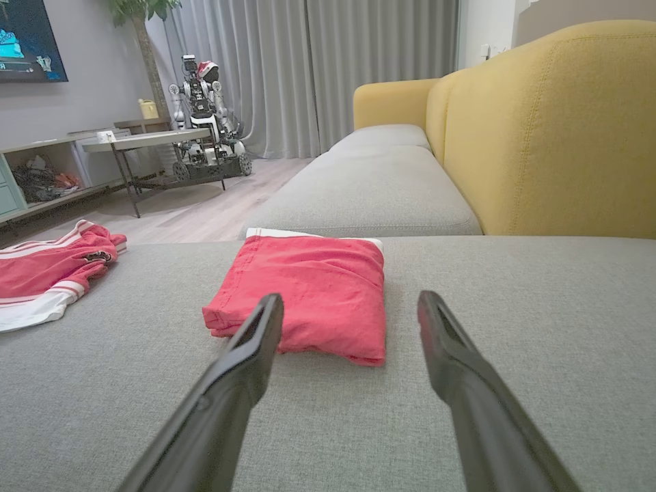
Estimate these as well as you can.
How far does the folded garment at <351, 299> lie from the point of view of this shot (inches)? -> 11.1in.
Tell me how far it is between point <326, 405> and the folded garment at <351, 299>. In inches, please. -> 3.2in.
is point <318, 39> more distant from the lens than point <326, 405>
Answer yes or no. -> Yes.
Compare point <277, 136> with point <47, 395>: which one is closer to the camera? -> Point <47, 395>.
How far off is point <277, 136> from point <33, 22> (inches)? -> 85.8in.
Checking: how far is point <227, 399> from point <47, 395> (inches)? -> 13.1in.
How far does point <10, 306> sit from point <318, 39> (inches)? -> 142.8in.
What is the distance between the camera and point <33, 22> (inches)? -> 84.8in.
